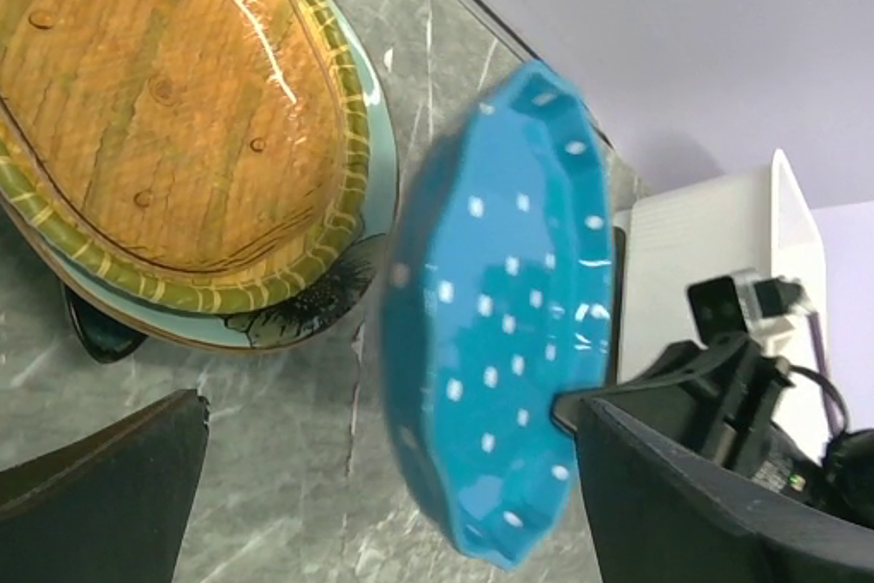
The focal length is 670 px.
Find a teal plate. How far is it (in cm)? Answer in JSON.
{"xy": [506, 309], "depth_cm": 28.3}
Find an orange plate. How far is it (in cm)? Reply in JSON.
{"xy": [155, 103], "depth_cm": 25.8}
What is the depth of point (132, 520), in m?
0.111
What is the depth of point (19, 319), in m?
0.267
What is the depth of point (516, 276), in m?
0.288
